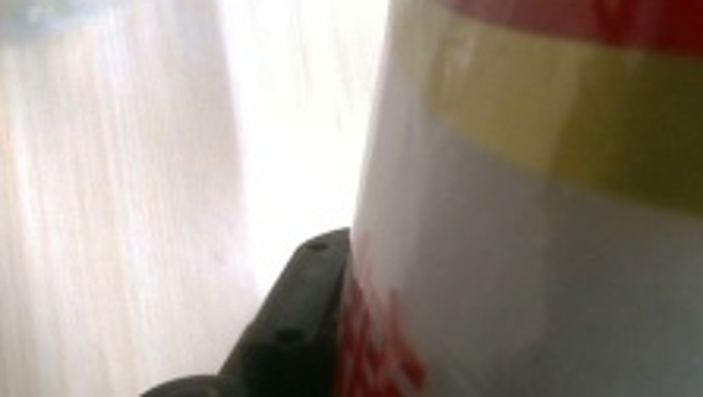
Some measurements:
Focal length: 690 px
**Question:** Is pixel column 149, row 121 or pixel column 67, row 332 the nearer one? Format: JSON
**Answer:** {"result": "pixel column 67, row 332"}

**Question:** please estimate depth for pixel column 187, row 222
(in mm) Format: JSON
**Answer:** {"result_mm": 219}

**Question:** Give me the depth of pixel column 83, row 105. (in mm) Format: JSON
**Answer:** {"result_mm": 196}

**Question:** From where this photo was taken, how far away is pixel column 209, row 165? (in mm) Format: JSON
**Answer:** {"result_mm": 234}

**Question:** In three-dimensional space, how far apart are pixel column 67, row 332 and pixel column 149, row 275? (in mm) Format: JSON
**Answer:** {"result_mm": 31}

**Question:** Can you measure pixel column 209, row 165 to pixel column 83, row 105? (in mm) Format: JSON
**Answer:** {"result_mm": 47}

